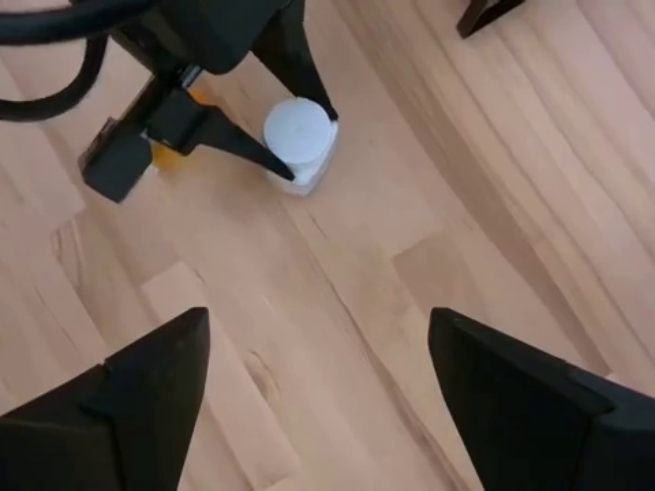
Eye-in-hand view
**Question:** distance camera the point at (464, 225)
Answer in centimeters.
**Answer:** Roughly 34.1 cm.

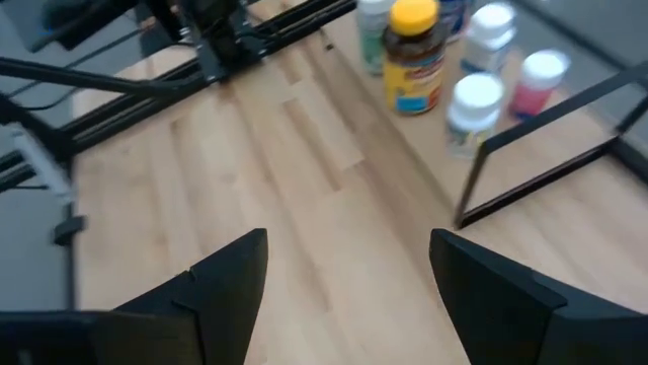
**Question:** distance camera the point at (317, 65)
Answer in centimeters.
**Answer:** Roughly 59.6 cm.

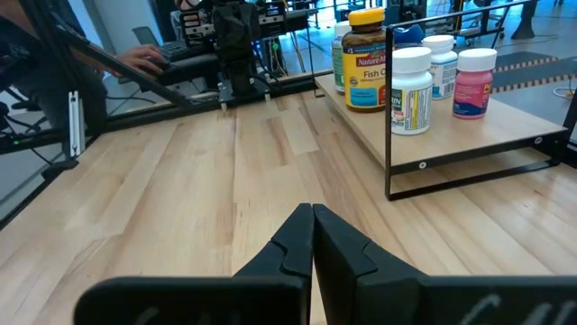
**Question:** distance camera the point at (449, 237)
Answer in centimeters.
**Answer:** Roughly 27.2 cm.

